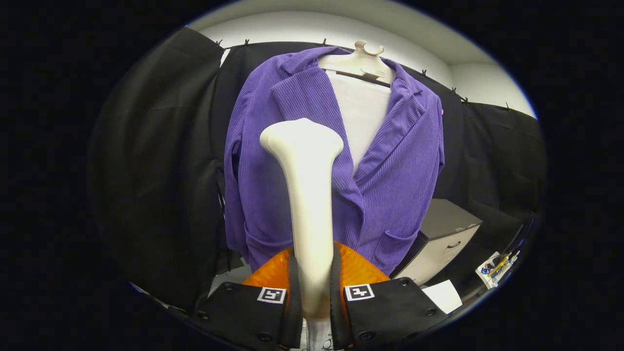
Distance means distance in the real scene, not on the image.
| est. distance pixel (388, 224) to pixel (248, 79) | 0.40 metres |
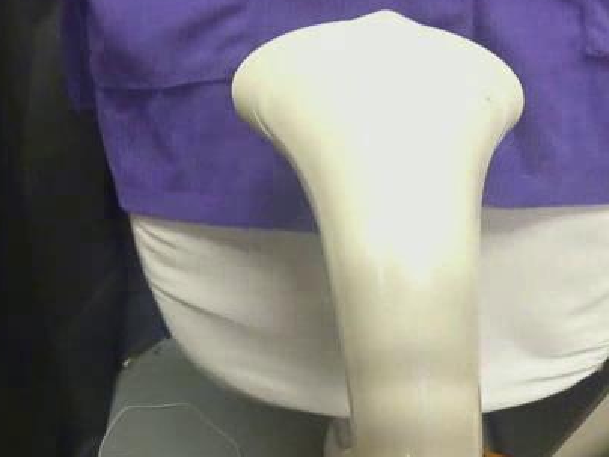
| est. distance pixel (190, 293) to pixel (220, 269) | 0.04 metres |
